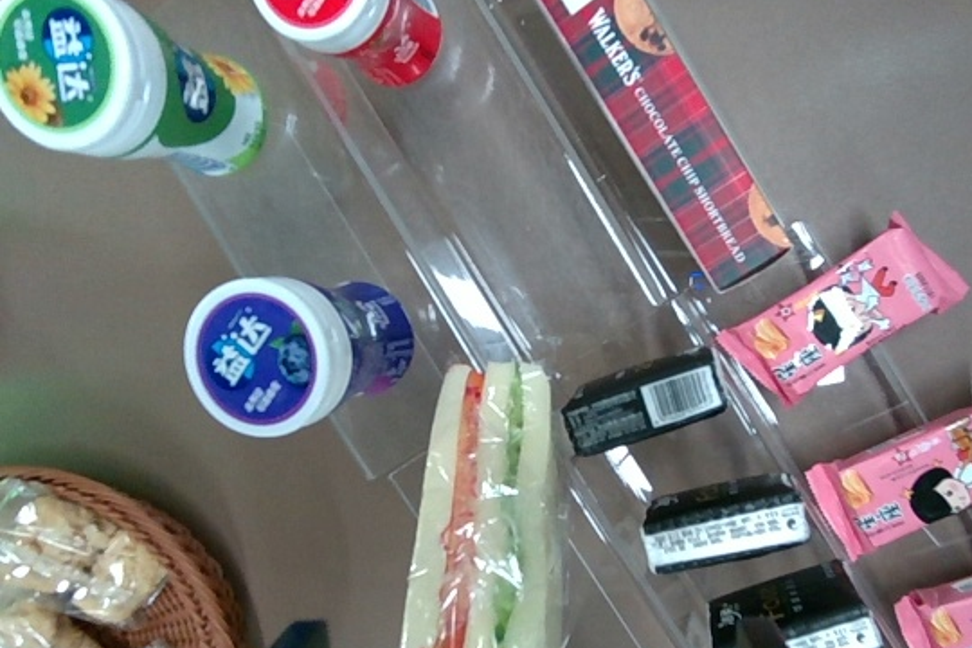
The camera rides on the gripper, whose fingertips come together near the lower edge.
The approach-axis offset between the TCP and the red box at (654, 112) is 18.6 centimetres.
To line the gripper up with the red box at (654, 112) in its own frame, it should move 4.1 centimetres right and 15.8 centimetres up.
